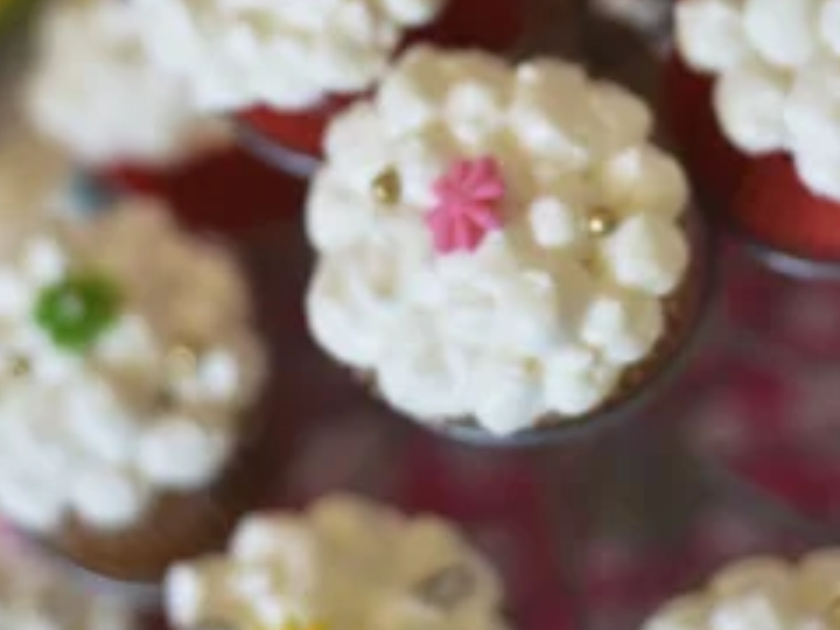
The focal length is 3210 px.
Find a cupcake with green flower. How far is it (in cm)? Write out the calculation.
Position in the image: (106, 390)
Edges: (99, 215), (113, 575)
Size in pixels = √((113 - 99)² + (575 - 215)²) = 360 px
Actual size ≈ 6.7 cm
Depth = focal length × actual size / size in pixels = 3210 × 6.7 / 360 = 59.7 cm
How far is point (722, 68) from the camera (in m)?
0.55
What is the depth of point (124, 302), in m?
0.60
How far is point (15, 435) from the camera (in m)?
0.59
